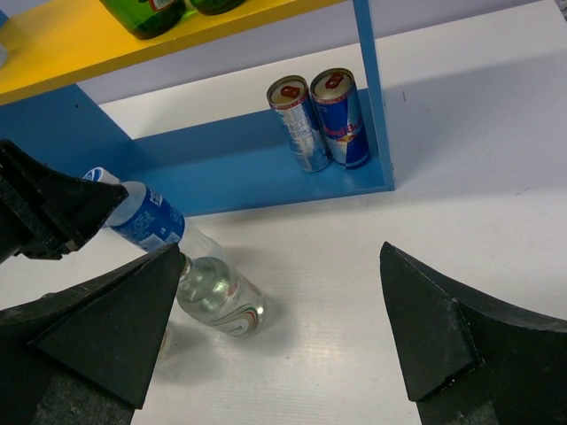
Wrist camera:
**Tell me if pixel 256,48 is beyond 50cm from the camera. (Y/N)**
Y.

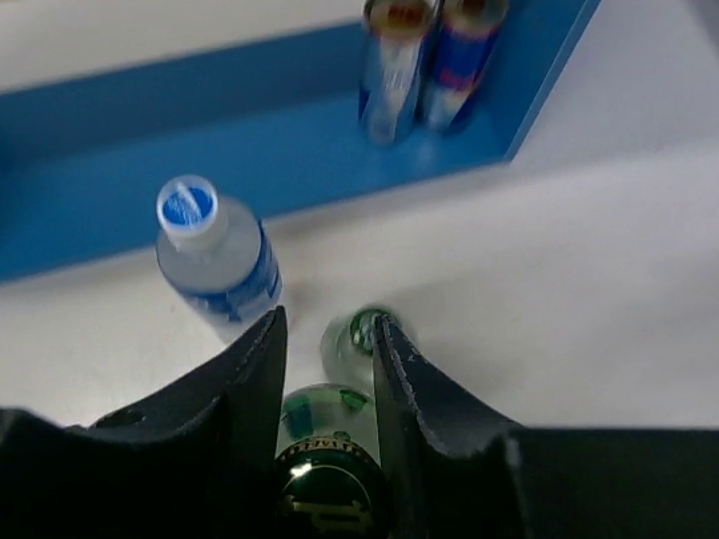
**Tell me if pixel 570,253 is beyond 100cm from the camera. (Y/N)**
N.

